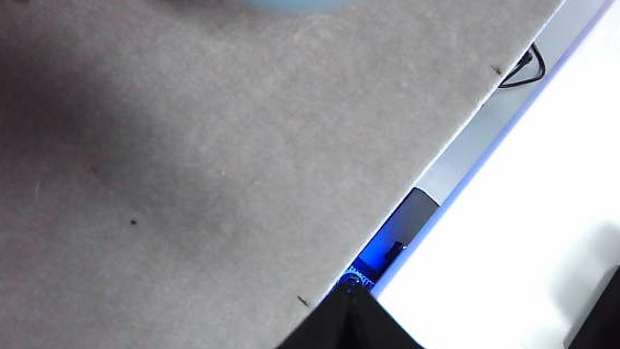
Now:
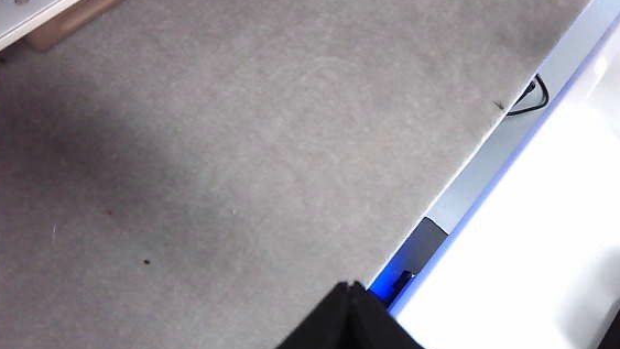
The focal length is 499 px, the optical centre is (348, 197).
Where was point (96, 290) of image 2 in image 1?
[81, 249]
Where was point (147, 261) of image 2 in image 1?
[133, 221]
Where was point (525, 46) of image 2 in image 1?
[525, 10]
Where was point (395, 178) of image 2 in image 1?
[389, 143]
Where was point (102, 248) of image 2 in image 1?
[87, 207]
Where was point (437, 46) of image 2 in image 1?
[435, 7]
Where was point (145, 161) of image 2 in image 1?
[131, 118]
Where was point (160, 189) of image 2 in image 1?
[146, 148]
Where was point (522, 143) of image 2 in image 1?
[519, 109]
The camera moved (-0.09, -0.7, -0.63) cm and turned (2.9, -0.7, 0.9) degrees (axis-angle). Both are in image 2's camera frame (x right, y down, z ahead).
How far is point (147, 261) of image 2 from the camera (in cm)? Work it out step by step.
Same point in image 1: (133, 221)
Lens distortion: small
With the camera's turn undone = (133, 221) rotated by (-2.9, 0.7, -0.9) degrees = (140, 250)
Parallax in y = 250 - 261 = -11 px
Pixels from centre = 250 - 197 = 53 px
Depth = (focal length * move down - pixels from centre * move ahead) / parallax = (499 * (-0.7) - 53 * (-0.63)) / (-11) = (-349.3 - (-33.39)) / (-11) = -315.91 / (-11) = 28.7 cm
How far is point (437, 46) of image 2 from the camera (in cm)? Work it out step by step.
Same point in image 1: (435, 7)
Lens distortion: small
With the camera's turn undone = (435, 7) rotated by (-2.9, 0.7, -0.9) degrees = (437, 34)
Parallax in y = 34 - 46 = -12 px
Pixels from centre = 34 - 197 = -163 px
Depth = (focal length * move down - pixels from centre * move ahead) / parallax = (499 * (-0.7) - (-163) * (-0.63)) / (-12) = (-349.3 - 102.69) / (-12) = -451.99 / (-12) = 37.7 cm
